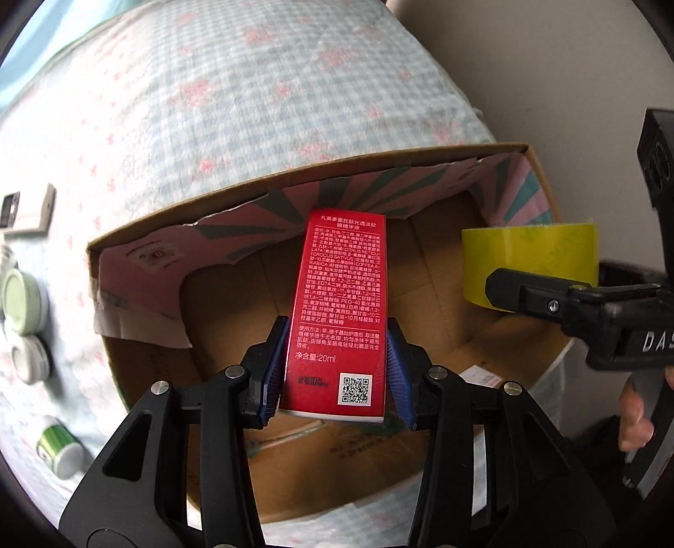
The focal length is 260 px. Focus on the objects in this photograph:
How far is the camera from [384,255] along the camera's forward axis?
0.124 metres

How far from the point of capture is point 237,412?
62 mm

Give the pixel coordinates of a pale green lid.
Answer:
[22,290]

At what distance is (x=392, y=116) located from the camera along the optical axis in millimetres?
246

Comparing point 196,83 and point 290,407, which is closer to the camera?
point 290,407

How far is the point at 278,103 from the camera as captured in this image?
222mm

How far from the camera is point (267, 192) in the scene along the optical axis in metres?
0.118

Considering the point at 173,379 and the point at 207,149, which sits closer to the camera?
the point at 173,379

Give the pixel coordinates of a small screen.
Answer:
(26, 208)

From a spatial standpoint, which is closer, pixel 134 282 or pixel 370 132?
pixel 134 282

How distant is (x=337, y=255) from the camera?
0.120m

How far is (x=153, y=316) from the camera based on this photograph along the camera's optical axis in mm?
129

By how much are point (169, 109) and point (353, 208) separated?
0.226 metres

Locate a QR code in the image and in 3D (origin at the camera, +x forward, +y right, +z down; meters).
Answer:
(355, 390), at (0.090, 0.007, 0.050)

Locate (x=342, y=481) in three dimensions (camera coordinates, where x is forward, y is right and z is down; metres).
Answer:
(0.106, 0.003, 0.126)

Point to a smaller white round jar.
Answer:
(30, 358)

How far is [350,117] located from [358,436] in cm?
27.8

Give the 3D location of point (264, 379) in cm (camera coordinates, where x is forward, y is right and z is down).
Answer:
(7.5, -2.3, 3.9)

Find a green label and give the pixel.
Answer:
(58, 444)

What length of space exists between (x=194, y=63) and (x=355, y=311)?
326 mm

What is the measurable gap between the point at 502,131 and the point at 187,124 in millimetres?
554

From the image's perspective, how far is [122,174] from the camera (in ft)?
0.588
